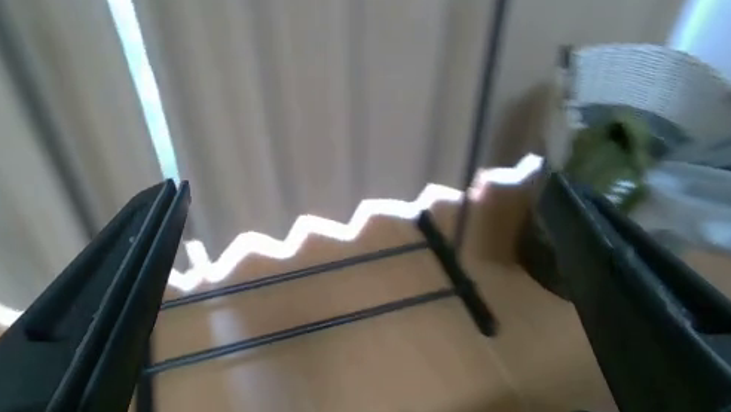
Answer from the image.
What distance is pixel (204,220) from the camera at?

1097 millimeters

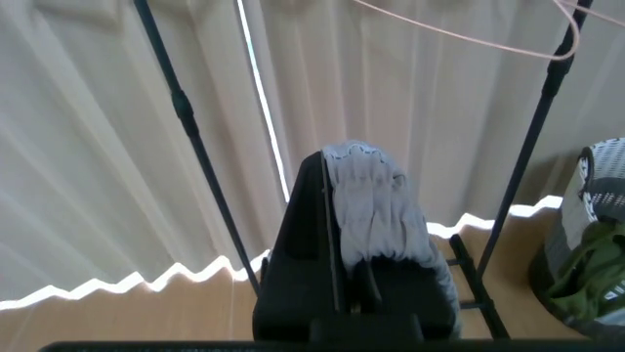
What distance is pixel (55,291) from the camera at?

1283 millimeters

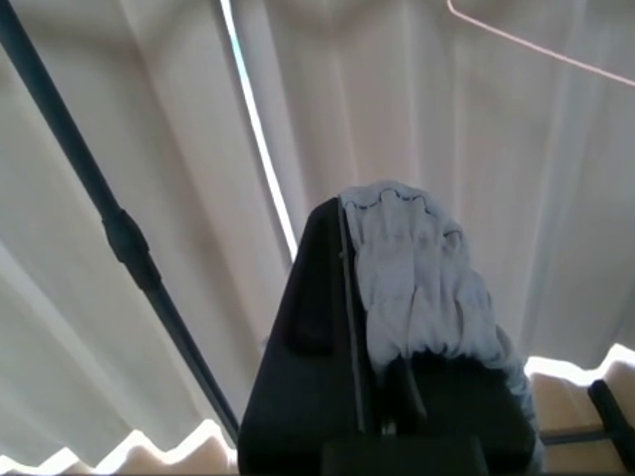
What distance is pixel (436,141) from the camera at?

627 millimeters

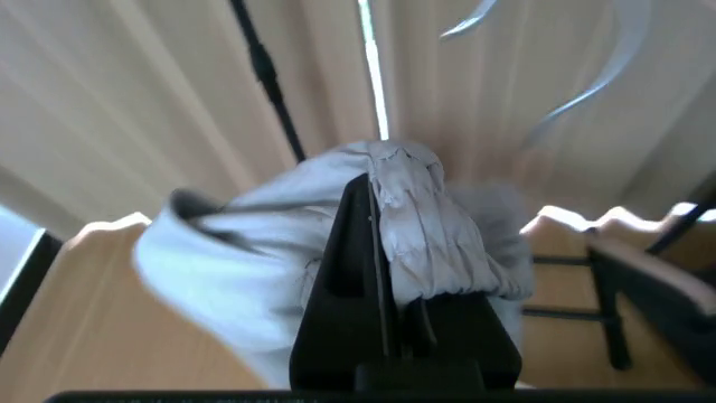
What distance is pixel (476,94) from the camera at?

757 millimeters

